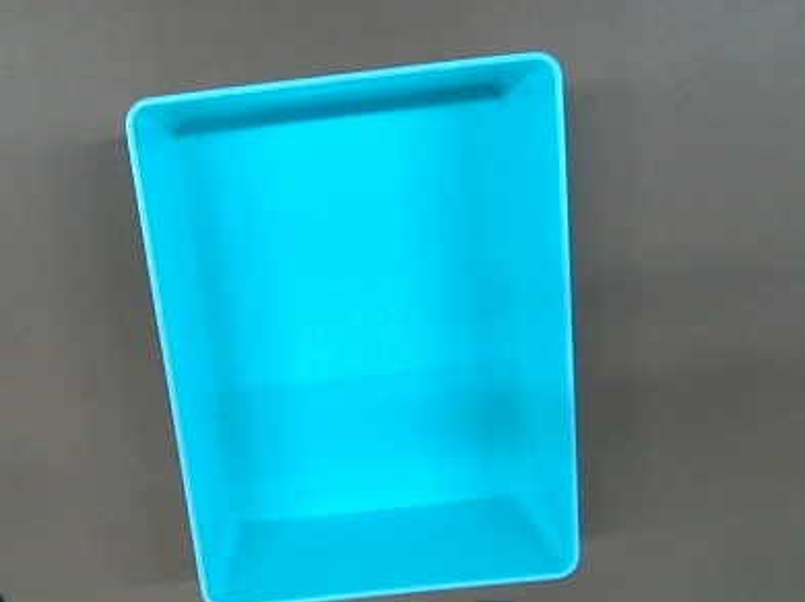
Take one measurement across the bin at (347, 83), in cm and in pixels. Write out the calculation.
Physical size ≈ 23.7 cm
Opposite edges: (163, 358), (573, 312)
Apparent size = √((573 − 163)² + (358 − 312)²) = 413 px
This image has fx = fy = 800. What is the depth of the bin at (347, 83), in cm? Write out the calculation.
Depth = focal length × physical size ÷ apparent size = 800 × 23.7 ÷ 413 = 45.9 cm
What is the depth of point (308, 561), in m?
0.54
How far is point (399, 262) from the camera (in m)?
0.55
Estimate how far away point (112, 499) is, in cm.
59.3
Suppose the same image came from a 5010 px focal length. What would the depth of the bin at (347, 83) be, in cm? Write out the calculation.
Depth = focal length × physical size ÷ apparent size = 5010 × 23.7 ÷ 413 = 287.5 cm
